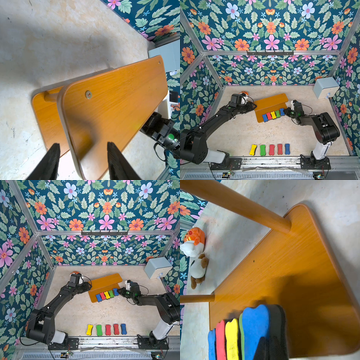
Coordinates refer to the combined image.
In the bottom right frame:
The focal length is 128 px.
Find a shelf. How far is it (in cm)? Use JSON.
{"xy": [293, 270], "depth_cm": 13.7}
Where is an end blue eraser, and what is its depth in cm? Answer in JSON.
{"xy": [255, 327], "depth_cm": 11.0}
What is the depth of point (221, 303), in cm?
26.4
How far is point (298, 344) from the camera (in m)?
0.123
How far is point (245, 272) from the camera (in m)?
0.208
